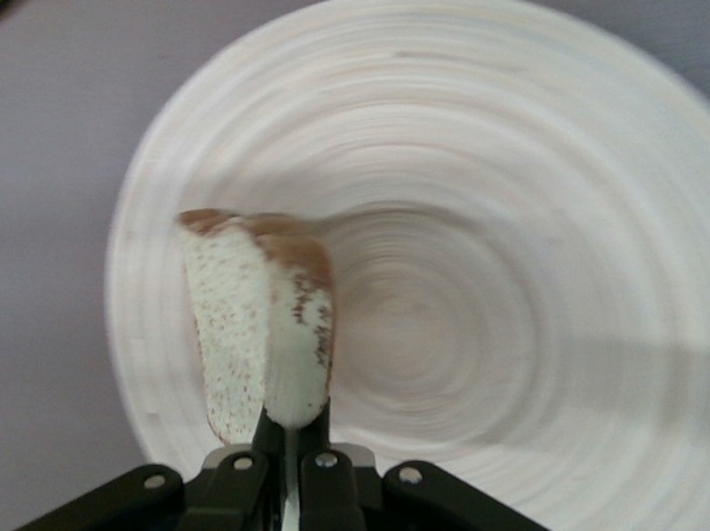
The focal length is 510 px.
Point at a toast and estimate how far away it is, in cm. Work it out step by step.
Pixel: (252, 322)
Edge pixels: (248, 215), (283, 426)
Span in pixels = √((283 − 248)² + (426 − 215)²) = 214 px
Actual span ≈ 6.3 cm
Distance from the camera = focal length × actual span / span in pixels = 510 × 6.3 / 214 = 15.0 cm
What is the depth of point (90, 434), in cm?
35.7
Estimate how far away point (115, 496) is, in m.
0.104
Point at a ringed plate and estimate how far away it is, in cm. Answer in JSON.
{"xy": [523, 185], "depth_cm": 20.8}
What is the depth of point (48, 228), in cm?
33.6
